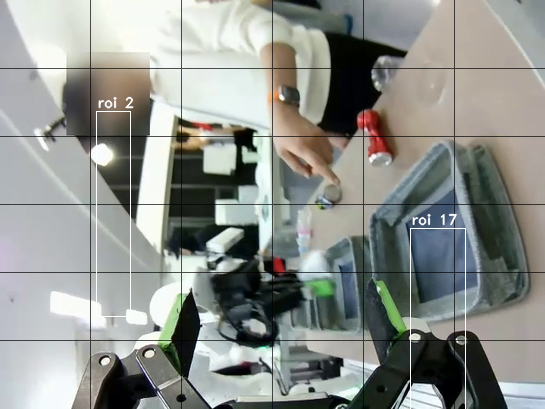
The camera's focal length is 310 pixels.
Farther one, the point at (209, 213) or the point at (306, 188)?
It's the point at (209, 213).
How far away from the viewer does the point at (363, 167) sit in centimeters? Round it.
Estimated at 77 cm.
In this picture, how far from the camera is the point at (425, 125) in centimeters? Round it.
51 cm or so.
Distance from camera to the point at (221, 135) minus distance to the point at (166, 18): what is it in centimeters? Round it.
Roughly 388 cm farther from the camera.
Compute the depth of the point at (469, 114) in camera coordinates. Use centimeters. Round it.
The depth is 39 cm.
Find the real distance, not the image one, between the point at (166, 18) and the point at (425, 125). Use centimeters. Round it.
My estimate is 72 cm.
